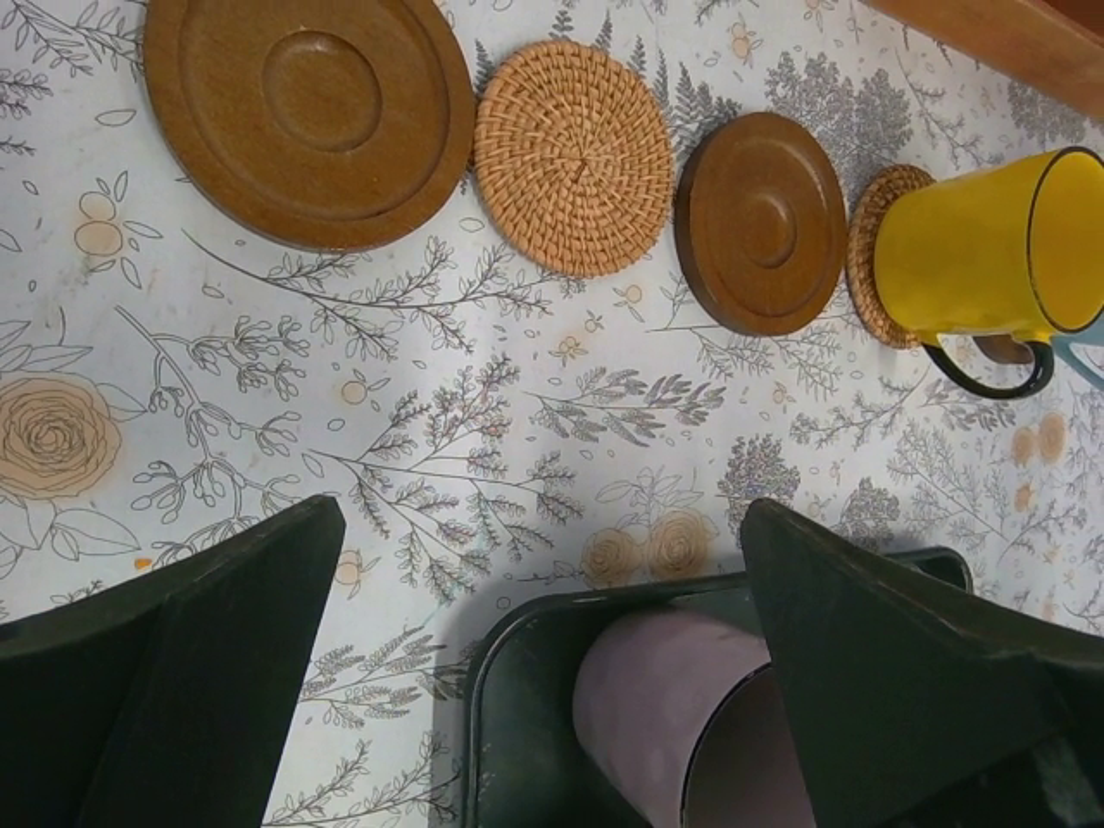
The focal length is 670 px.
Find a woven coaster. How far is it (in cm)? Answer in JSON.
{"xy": [573, 145], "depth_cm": 28.2}
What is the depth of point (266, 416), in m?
0.24
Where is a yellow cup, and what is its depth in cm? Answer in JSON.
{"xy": [991, 250], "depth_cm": 31.4}
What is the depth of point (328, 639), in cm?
25.5
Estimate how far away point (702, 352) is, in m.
0.33
